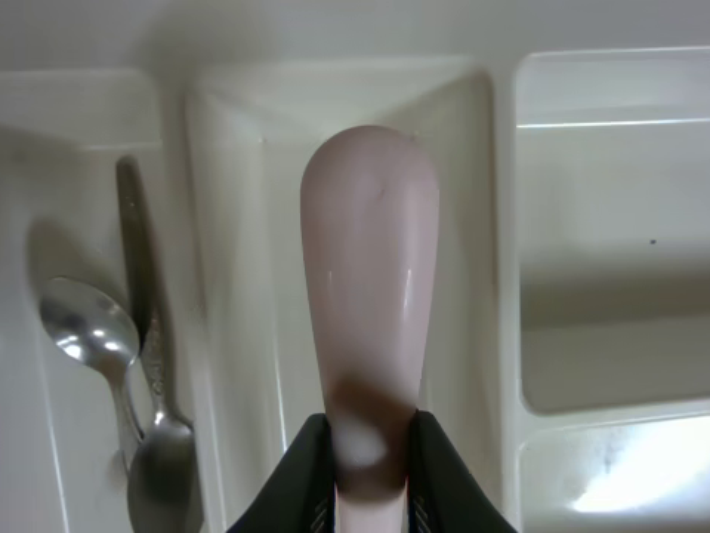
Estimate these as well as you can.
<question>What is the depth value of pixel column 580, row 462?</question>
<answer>18.3 centimeters.</answer>
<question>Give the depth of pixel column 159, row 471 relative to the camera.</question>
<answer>17.3 centimeters.</answer>
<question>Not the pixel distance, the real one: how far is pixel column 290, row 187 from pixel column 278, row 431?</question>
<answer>8.8 centimeters.</answer>
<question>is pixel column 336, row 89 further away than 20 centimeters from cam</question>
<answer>Nope.</answer>
